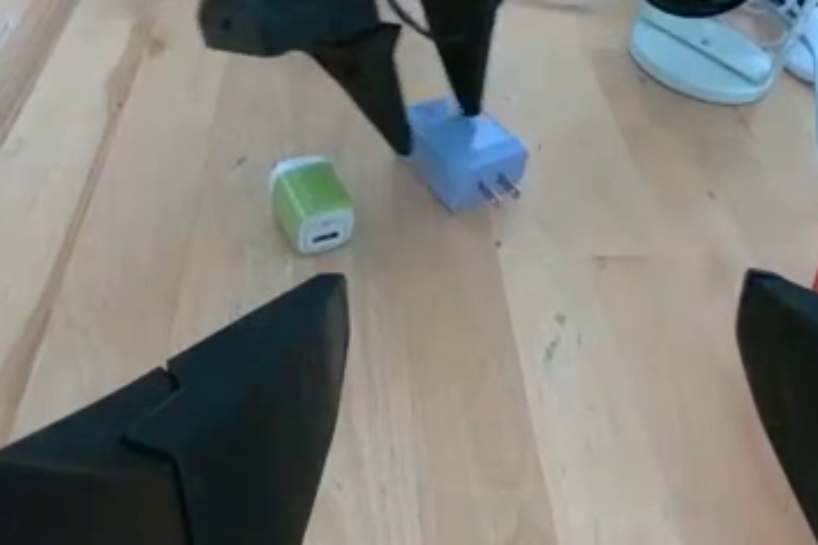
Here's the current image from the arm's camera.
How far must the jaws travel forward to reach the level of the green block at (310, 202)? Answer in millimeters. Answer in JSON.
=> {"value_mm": 197}
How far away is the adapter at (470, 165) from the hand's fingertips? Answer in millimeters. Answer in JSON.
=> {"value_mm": 246}
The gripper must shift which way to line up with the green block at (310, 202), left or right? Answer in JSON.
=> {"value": "left"}
